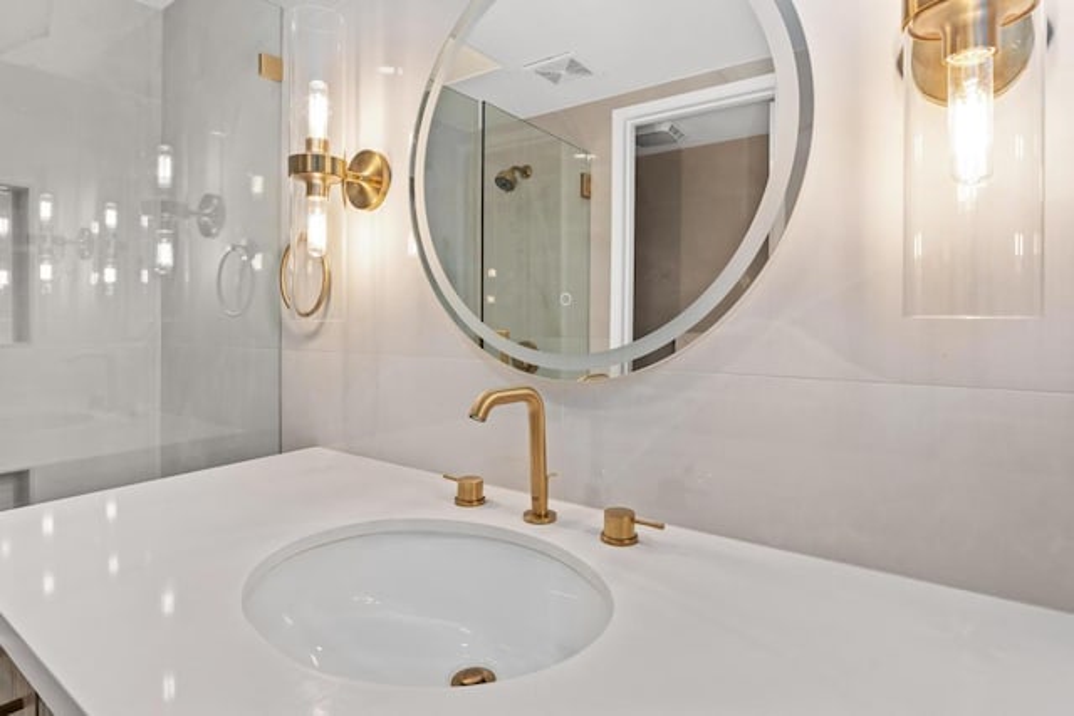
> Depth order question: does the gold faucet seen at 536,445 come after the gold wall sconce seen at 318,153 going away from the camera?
No
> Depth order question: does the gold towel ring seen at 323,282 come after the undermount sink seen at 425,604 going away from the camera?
Yes
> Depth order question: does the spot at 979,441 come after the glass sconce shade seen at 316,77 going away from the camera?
No
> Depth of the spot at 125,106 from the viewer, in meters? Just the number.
1.205
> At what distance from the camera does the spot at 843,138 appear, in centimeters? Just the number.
79.4
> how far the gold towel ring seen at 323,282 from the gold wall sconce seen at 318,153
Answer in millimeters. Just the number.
224
